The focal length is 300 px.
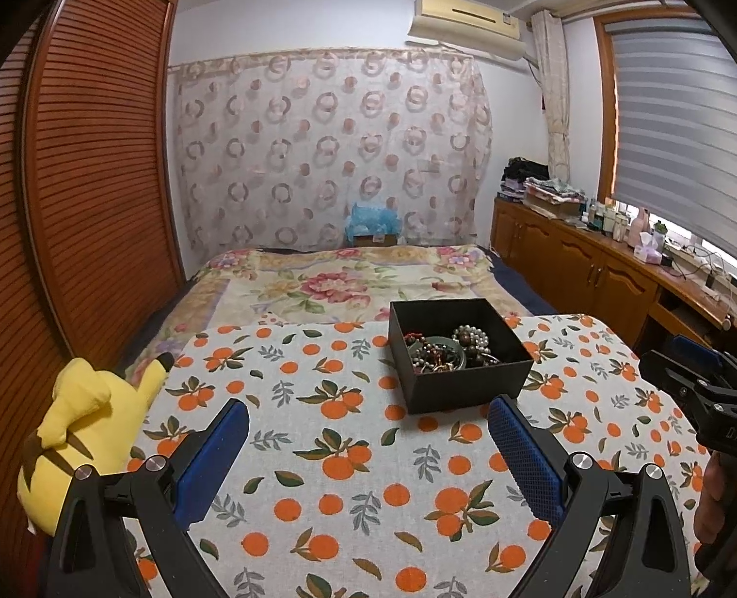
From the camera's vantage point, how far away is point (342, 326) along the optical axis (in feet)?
1.321

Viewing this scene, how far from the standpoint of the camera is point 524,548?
0.143 metres

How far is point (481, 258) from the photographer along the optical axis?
4.746 ft

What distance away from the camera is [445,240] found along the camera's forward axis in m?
2.204

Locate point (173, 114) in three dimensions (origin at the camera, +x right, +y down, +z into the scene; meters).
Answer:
(-1.405, -1.368, 1.507)

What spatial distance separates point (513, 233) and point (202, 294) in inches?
79.38

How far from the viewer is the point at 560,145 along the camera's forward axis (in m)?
1.626

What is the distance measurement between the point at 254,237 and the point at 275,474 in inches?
82.50

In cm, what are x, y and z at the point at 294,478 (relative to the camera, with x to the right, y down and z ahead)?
(-6.2, 14.9, 21.2)

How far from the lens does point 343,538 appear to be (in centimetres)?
16.6

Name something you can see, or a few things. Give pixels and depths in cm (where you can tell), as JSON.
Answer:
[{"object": "floral bedspread", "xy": [330, 282], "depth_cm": 122.7}, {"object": "orange-fruit tablecloth", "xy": [350, 451], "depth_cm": 23.9}, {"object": "yellow plush toy", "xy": [84, 421]}]

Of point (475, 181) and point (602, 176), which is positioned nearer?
point (602, 176)

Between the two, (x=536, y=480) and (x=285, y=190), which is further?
(x=285, y=190)

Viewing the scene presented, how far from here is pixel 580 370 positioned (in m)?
0.321

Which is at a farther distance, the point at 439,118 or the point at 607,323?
the point at 439,118

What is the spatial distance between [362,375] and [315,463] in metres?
0.121

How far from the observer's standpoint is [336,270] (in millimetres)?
1329

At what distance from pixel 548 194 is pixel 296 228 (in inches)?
67.93
